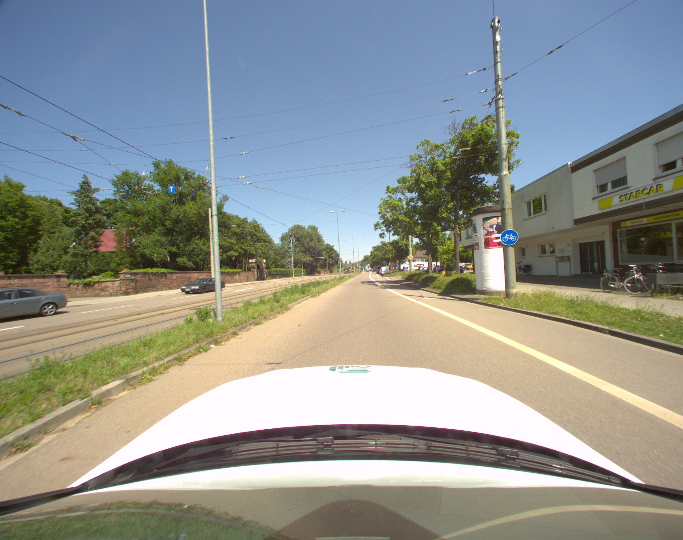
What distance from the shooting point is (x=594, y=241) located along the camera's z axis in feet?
53.9

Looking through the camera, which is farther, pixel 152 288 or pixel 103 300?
pixel 152 288

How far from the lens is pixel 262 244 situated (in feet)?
158

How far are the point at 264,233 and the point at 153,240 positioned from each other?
686 inches

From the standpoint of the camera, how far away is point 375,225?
26.8m

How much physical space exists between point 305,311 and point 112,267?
43914 mm

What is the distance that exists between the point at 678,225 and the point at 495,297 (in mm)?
13645

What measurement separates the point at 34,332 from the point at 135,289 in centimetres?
1729

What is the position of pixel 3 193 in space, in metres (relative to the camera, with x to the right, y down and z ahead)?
(-47.86, -10.38, 35.64)

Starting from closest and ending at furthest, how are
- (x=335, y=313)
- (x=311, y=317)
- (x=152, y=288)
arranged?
(x=311, y=317) → (x=335, y=313) → (x=152, y=288)

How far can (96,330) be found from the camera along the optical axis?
27.3 ft

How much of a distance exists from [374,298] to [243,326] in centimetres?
776

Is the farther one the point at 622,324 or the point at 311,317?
the point at 311,317

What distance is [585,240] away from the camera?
16911 millimetres

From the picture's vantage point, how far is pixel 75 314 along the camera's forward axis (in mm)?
12953

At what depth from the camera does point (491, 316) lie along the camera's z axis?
7.62 metres

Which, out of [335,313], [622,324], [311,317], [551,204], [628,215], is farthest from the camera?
[551,204]

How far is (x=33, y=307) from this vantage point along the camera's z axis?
39.3 ft

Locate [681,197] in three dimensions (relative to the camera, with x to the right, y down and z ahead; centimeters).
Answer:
(1294, -269, 987)

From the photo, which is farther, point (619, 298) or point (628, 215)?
point (628, 215)

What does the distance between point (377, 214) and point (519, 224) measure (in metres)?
11.7

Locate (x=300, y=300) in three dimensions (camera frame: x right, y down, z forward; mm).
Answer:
(-2200, 1516, 12256)

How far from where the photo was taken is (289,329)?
673cm
